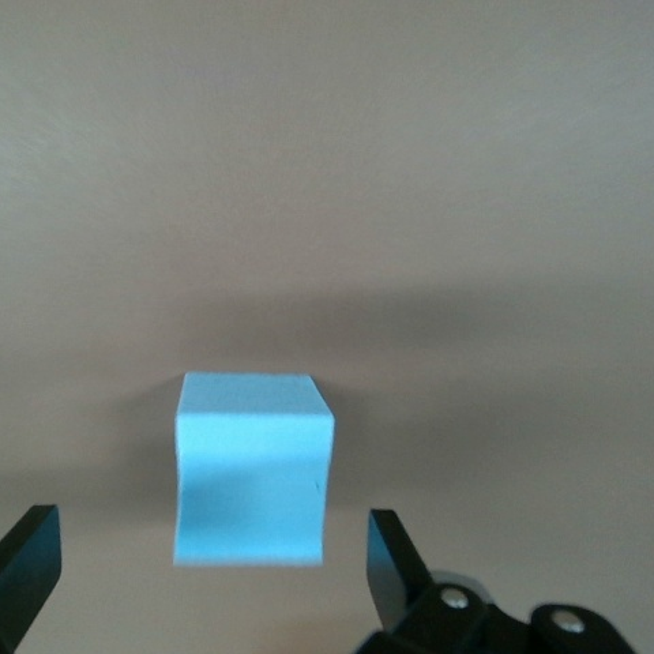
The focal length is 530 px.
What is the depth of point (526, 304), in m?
0.264
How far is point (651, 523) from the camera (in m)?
0.291
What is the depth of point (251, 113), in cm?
24.0
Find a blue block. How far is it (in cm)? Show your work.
Location: (254, 470)
Edges: (177, 468), (328, 470)
Size in pixels = √((328 - 177)² + (470 - 468)²) = 151 px
Physical size ≈ 5.7 cm
Distance from the camera = focal length × physical size / size in pixels = 530 × 5.7 / 151 = 20.0 cm
